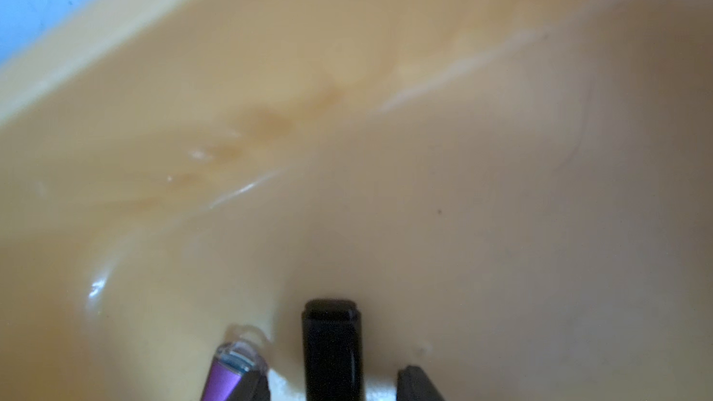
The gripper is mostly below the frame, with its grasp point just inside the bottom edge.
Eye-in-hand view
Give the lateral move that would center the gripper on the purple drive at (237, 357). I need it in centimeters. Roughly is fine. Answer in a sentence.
To line the gripper up with the purple drive at (237, 357), it needs to move 3 cm to the left.
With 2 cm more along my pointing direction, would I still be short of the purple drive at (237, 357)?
Nope.
